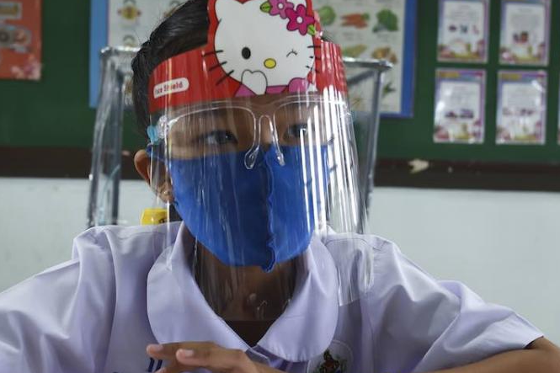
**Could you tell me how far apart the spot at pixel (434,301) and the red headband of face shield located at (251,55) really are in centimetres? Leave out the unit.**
29.4

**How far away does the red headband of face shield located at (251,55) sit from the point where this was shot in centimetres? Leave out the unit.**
77.4

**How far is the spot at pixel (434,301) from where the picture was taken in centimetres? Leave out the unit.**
87.7

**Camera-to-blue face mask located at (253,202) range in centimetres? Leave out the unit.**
80.2

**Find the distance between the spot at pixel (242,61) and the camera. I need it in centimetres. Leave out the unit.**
77.3

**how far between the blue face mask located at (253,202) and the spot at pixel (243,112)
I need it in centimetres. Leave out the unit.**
7.9

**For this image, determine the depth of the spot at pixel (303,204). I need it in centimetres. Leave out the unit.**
80.6

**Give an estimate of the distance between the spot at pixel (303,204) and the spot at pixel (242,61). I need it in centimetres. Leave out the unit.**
13.3

